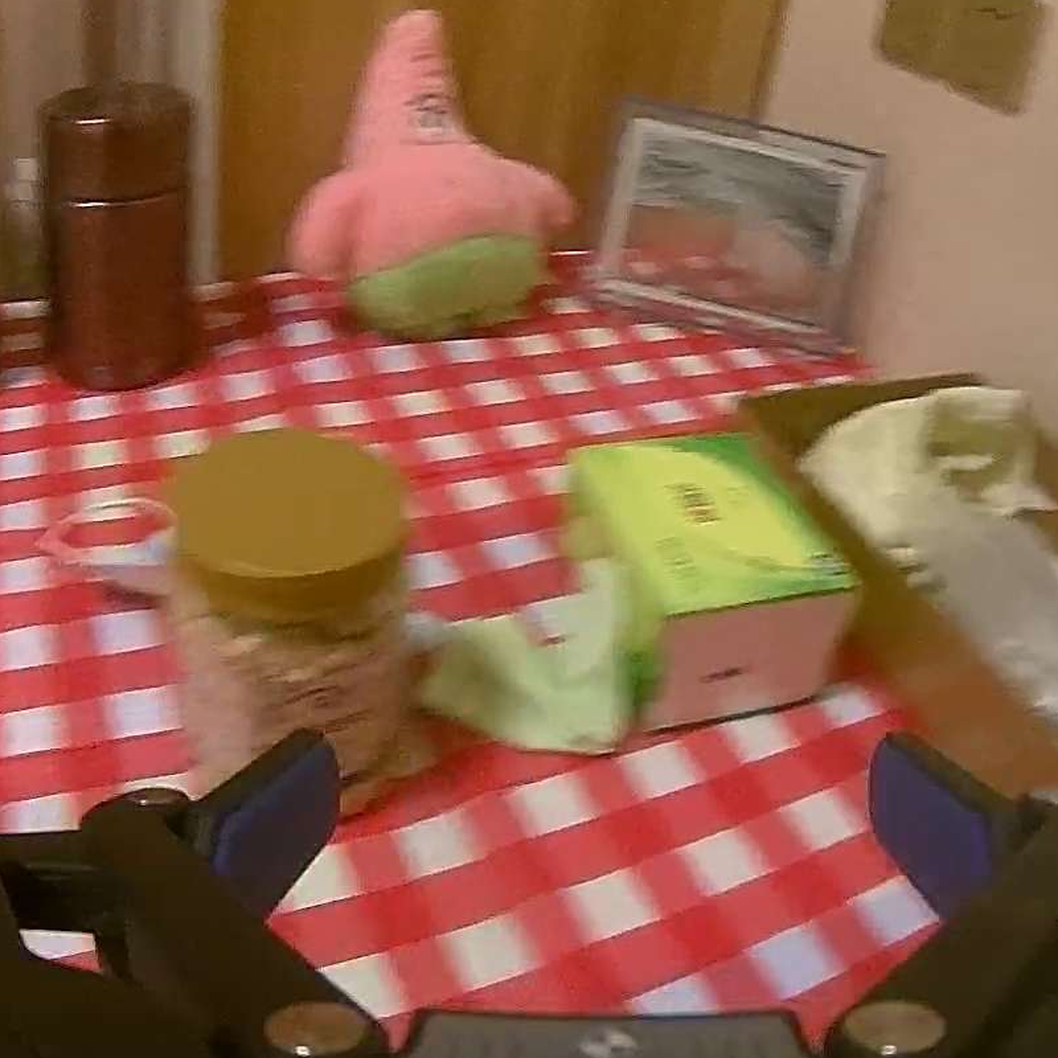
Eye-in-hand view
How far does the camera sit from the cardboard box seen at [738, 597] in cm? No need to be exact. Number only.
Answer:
42
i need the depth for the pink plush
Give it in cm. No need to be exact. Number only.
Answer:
67
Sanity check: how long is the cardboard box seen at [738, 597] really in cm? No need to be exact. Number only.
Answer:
15
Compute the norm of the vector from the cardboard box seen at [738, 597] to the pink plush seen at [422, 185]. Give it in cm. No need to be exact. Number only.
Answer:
41
